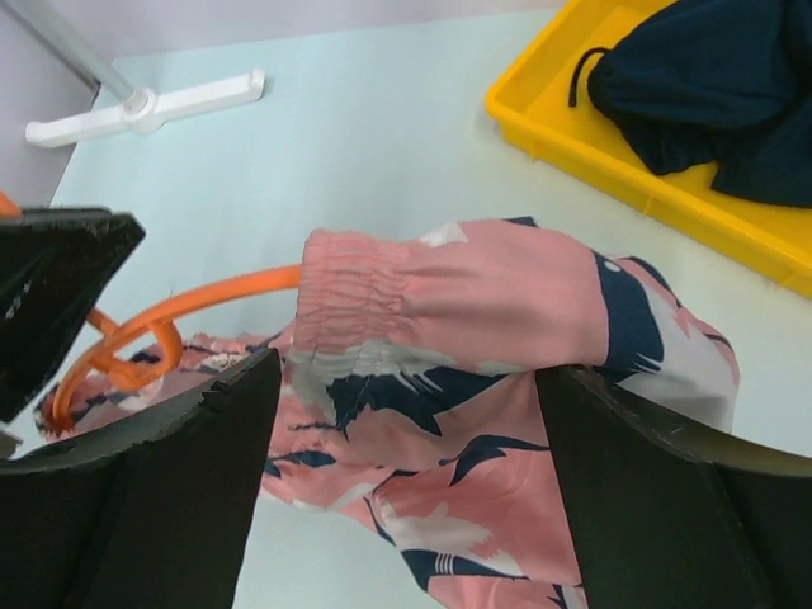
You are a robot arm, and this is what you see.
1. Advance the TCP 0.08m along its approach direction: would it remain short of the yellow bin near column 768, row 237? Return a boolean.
True
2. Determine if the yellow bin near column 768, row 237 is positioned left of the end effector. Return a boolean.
False
